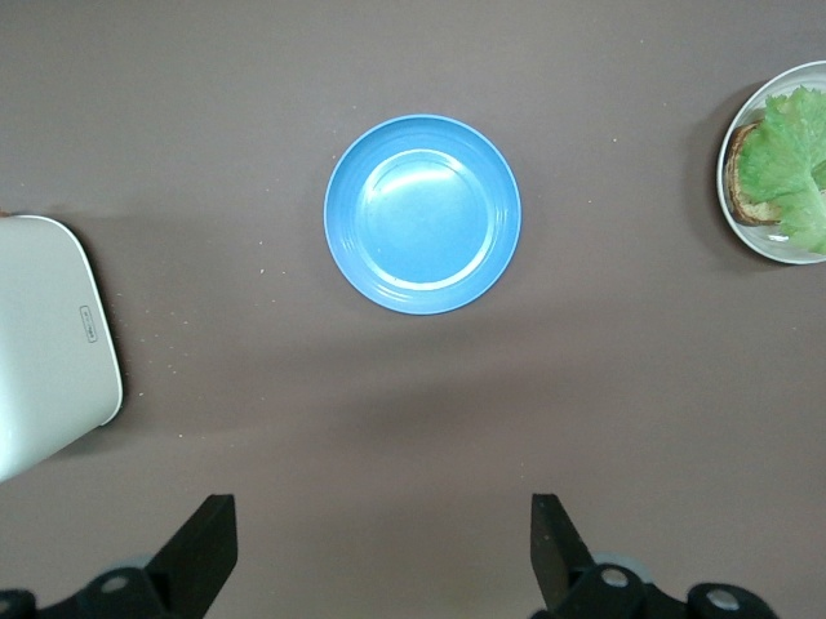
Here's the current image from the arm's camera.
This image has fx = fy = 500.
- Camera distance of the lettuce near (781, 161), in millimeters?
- Approximately 481 mm.
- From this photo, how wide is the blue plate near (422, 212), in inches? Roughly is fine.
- roughly 8 in
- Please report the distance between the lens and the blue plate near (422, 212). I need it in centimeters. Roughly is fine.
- I'd estimate 52 cm.
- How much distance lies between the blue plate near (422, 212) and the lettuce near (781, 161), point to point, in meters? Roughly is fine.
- The distance is about 0.35 m.
